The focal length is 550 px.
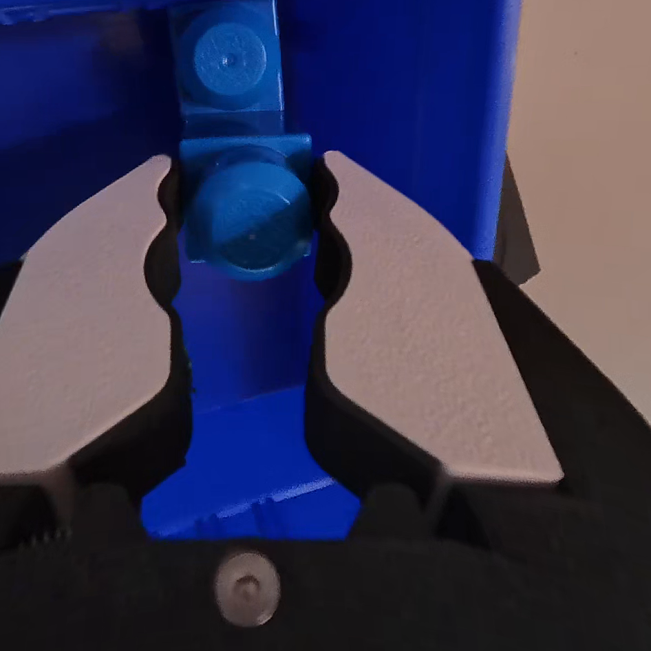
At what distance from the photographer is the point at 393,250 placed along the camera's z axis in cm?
9.8

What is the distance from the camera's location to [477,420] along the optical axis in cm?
7.6

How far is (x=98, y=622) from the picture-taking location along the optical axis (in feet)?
0.172

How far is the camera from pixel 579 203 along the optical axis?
0.966ft

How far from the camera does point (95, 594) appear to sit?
53 millimetres

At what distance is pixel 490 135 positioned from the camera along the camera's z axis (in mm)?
123

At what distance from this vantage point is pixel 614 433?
7.7 centimetres
